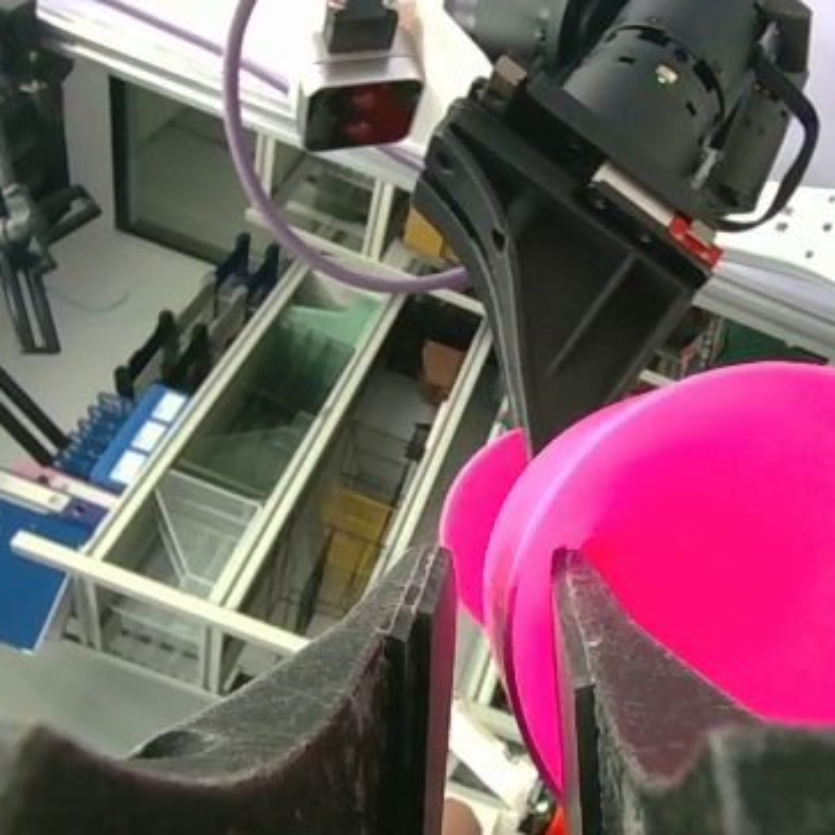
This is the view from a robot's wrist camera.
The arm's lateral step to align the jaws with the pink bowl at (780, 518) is 5 centimeters to the right.
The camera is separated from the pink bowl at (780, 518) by 16 centimeters.
